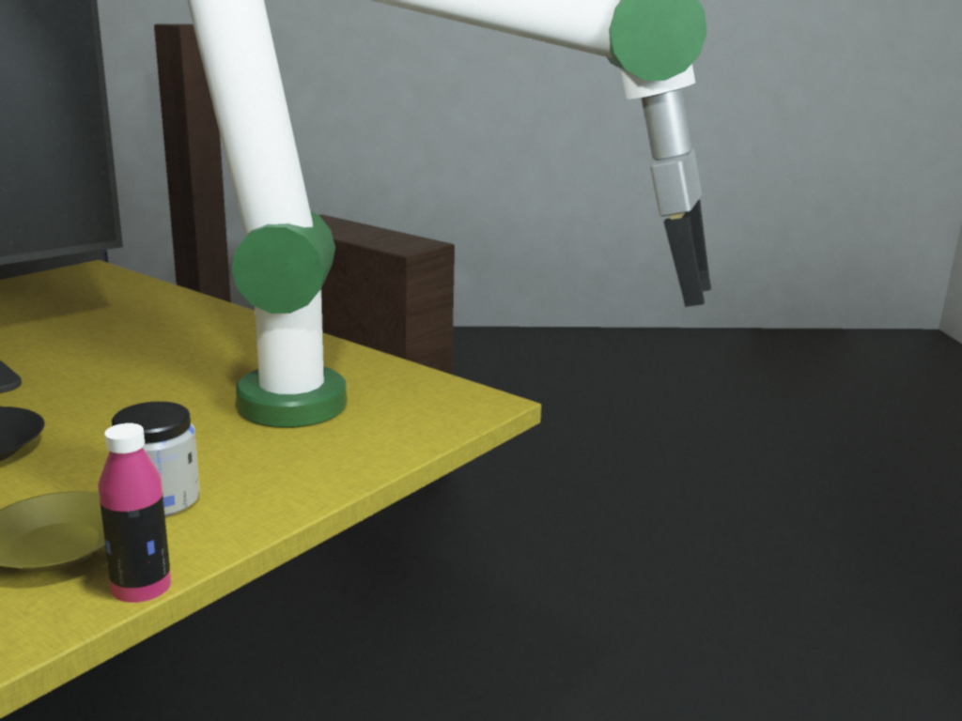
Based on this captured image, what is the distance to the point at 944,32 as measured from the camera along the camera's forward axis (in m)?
3.693

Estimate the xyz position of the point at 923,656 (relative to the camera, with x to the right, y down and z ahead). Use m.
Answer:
(0.945, 0.633, 2.042)

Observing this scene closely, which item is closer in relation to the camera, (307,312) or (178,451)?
(178,451)

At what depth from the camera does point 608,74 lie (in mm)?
3658

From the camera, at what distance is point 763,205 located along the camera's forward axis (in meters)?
3.888

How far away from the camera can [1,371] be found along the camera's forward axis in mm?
1299

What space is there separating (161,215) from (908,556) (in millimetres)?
2876

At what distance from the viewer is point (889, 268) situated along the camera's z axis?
4027 millimetres

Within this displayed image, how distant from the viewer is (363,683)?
190.7cm

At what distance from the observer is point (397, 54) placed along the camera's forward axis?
3.577 metres

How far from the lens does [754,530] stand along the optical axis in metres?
2.508

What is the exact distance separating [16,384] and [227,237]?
259.1cm

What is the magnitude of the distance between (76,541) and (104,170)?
625 mm

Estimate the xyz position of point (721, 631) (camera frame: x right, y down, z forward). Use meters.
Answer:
(0.530, 0.596, 2.102)

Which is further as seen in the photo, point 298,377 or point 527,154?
point 527,154

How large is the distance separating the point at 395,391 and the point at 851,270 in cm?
321.8

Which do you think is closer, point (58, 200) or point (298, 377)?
point (298, 377)
